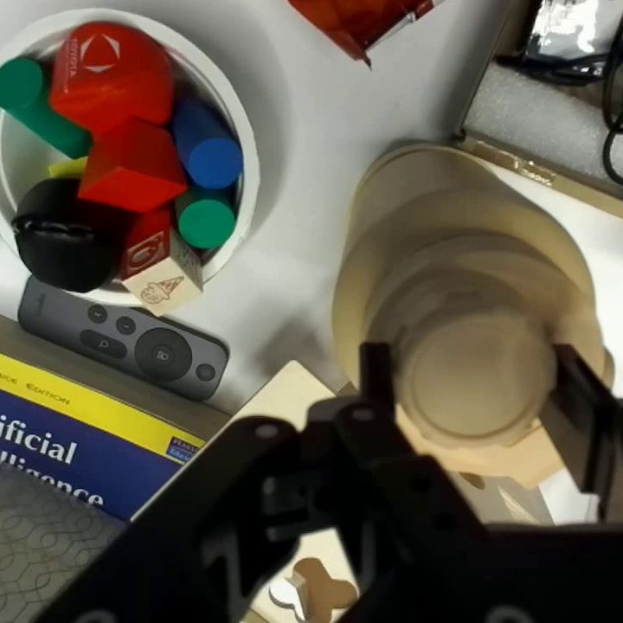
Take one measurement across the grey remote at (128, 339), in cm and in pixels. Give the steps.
Actual size ~ 14.1 cm
Edges: (23, 298), (222, 376)
Size in pixels = sqrt((222 - 23)**2 + (376 - 298)**2) = 214 px
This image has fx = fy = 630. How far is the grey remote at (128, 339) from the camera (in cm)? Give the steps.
Depth = focal length * actual size / size in pixels = 630 * 14.1 / 214 = 41.5 cm
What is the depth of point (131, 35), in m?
0.312
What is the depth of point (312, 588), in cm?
34.9
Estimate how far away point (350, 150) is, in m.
0.394
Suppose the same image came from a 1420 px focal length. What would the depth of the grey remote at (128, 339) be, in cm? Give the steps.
Depth = focal length * actual size / size in pixels = 1420 * 14.1 / 214 = 93.6 cm
